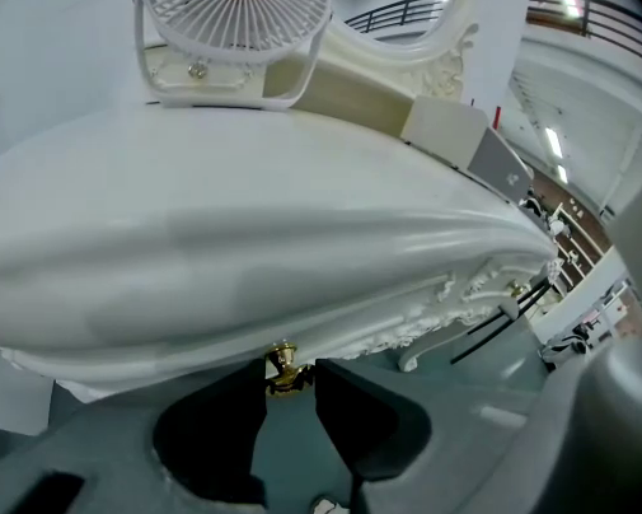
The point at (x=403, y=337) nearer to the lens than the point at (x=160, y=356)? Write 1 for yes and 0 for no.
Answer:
0
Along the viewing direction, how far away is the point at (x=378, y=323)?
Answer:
15.3 cm
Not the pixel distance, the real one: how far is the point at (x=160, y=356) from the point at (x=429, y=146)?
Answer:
35.8 cm
